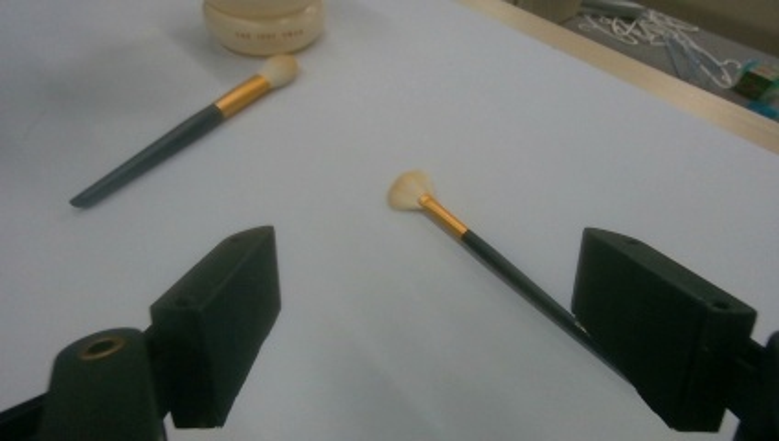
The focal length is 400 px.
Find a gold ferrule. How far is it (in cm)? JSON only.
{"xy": [256, 87], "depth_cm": 28.9}
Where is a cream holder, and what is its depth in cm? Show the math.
Position in the image: (258, 26)
Opposite edges: (208, 27), (322, 27)
Size in the image = 322 - 208 = 114 px
Actual size ≈ 9.2 cm
Depth = focal length × actual size / size in the image = 400 × 9.2 / 114 = 32.3 cm
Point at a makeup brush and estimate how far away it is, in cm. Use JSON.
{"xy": [276, 72], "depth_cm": 29.8}
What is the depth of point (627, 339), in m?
0.083
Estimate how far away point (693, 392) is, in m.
0.069
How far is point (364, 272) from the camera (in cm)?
20.7
